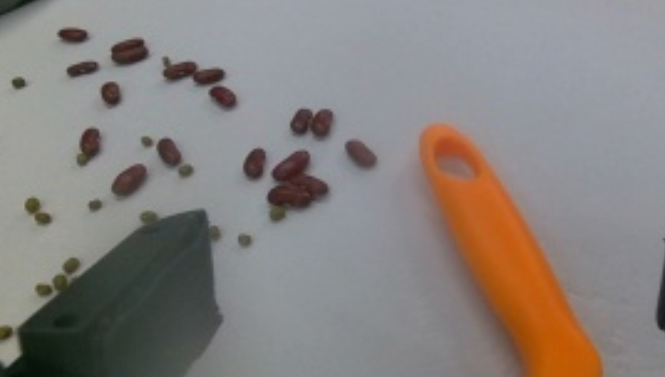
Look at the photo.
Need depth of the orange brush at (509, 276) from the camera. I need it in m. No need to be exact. 0.16m
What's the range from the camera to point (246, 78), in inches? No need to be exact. 11in
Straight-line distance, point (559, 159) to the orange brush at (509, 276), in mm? 72mm
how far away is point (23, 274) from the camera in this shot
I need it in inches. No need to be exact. 8in
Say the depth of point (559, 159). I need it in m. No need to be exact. 0.21m
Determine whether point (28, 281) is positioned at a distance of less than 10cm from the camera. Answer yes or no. No
